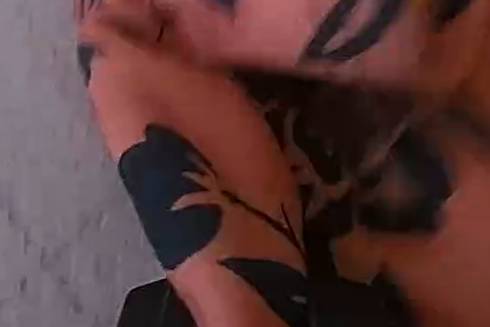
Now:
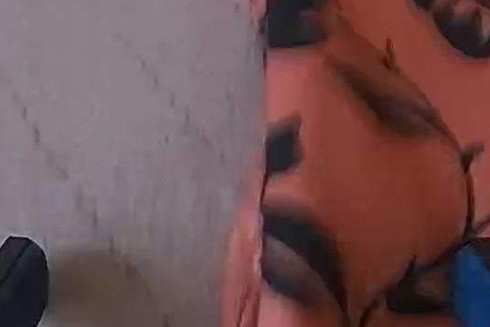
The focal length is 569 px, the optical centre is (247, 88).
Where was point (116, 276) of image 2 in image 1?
out of view
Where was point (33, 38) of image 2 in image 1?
out of view
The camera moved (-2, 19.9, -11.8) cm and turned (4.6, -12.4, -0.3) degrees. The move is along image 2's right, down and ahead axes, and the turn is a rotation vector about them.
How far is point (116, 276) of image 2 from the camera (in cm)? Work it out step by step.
Match in image 1: out of view, so can't triangulate
Depth ≈ 11.9 cm
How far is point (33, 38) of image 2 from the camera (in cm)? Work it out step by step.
Match in image 1: out of view, so can't triangulate
Depth ≈ 15.6 cm
